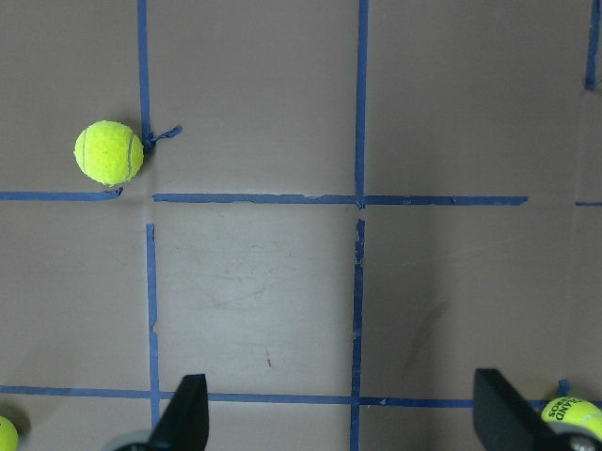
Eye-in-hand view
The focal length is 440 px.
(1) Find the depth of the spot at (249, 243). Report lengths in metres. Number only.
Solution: 0.500
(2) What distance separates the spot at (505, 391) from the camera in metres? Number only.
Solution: 0.128
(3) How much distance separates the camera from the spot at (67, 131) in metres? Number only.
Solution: 0.492
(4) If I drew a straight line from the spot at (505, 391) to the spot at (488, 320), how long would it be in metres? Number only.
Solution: 0.408
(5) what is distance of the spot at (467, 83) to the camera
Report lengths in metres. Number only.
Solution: 0.470
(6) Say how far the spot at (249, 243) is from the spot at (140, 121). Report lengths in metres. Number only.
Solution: 0.183
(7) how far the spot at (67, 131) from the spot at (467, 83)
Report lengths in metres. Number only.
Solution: 0.447
